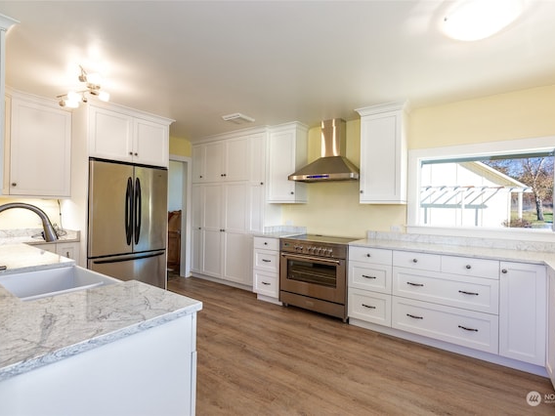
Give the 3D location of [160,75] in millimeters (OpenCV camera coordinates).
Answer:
(-1029, -1172, 2599)

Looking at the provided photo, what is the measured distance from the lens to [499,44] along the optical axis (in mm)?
1963

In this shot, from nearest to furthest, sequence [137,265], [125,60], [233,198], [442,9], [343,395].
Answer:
[442,9] → [343,395] → [125,60] → [137,265] → [233,198]

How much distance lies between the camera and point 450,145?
10.1 ft

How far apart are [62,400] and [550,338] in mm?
2871

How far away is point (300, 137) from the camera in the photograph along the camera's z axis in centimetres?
405

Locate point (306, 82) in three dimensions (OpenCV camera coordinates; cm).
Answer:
(27, -116, 268)

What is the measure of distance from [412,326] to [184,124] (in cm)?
374

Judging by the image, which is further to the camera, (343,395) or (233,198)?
(233,198)

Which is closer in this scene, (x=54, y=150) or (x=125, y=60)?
(x=125, y=60)

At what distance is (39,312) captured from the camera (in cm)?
106

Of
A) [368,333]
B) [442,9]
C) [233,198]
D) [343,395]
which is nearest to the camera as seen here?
[442,9]

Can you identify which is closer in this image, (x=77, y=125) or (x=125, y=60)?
(x=125, y=60)

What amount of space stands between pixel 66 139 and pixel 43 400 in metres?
3.52

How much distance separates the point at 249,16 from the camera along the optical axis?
5.83 feet

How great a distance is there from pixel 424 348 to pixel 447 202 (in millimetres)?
1548

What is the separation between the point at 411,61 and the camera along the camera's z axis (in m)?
2.23

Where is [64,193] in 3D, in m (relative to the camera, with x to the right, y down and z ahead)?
(-2.48, -0.16, 3.46)

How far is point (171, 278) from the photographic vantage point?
499cm

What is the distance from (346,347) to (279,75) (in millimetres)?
2523

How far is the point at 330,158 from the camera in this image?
365 centimetres

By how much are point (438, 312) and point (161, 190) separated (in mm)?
3417

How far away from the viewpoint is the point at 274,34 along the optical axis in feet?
6.40
